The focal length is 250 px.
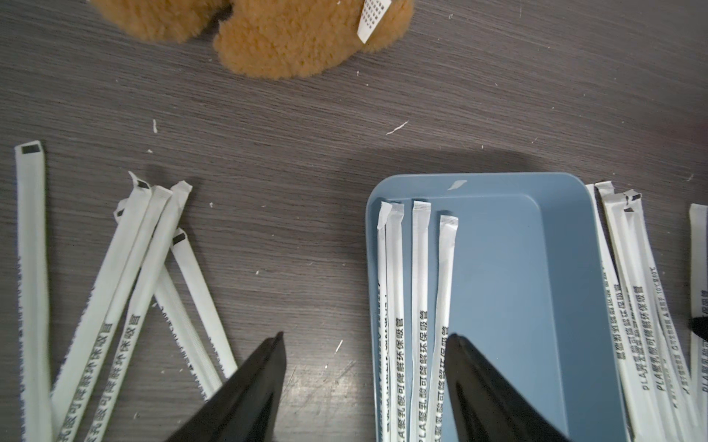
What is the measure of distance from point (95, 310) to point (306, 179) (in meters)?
0.16

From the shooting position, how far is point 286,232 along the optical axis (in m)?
0.19

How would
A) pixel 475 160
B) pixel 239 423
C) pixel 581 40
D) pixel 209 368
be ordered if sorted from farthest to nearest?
pixel 581 40 > pixel 475 160 > pixel 209 368 > pixel 239 423

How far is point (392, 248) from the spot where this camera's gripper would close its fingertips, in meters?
0.11

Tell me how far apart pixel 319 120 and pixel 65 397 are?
0.24 m

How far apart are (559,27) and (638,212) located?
19.8cm

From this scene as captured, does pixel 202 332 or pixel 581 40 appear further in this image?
pixel 581 40

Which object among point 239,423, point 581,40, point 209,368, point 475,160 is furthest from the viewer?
point 581,40

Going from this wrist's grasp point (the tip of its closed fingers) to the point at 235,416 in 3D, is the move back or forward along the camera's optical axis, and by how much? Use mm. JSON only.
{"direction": "back", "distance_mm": 32}

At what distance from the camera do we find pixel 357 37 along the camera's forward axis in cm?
16.1

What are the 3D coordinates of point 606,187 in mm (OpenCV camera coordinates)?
(249, -25, 248)

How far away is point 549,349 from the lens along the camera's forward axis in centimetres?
21.6

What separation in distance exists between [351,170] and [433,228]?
3.25 inches

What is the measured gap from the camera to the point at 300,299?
0.19 m

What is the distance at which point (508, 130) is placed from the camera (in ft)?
0.78

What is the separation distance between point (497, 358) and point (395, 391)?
0.298 ft

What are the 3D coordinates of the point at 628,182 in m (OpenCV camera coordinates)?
(0.285, -0.031, 0.260)

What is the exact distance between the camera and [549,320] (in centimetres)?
21.9

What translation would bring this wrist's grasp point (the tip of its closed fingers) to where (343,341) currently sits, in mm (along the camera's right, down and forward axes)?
(-11, 41, 95)

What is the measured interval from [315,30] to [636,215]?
320mm

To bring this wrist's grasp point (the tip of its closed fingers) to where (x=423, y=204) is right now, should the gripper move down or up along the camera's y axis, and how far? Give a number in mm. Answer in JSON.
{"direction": "up", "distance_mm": 58}

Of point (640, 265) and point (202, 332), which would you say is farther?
point (640, 265)

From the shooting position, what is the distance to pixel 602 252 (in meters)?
0.24

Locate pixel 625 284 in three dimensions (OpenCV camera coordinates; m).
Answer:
(0.260, 0.065, 0.240)

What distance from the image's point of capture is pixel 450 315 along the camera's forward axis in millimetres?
200

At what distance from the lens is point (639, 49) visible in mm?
286
